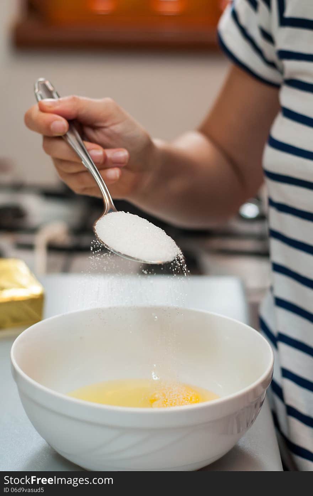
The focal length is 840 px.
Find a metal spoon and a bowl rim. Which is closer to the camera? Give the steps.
Metal spoon: pixel (86, 160), depth ≈ 71.0 cm
Bowl rim: pixel (144, 410), depth ≈ 49.3 cm
Comparison: 49.3 < 71.0
Closer: bowl rim
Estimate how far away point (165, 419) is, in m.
0.495
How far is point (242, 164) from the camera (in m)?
0.929
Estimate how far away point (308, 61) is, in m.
0.725
